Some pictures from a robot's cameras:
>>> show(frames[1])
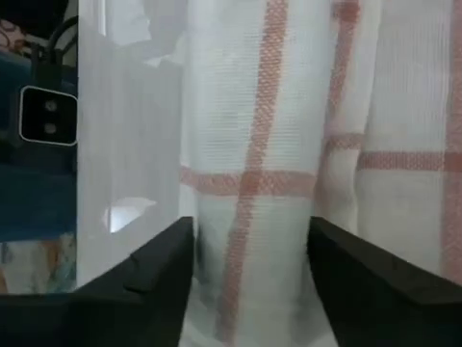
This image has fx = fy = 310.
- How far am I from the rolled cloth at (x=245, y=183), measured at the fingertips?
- 0.8 in away.
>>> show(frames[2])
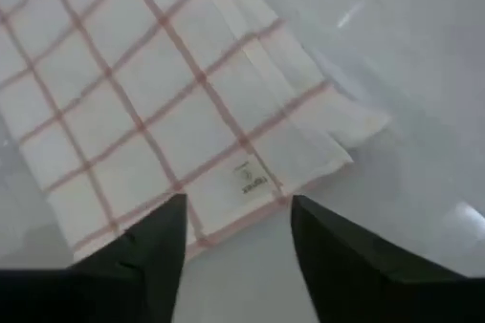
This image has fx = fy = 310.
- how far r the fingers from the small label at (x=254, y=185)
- approx 5.5 in
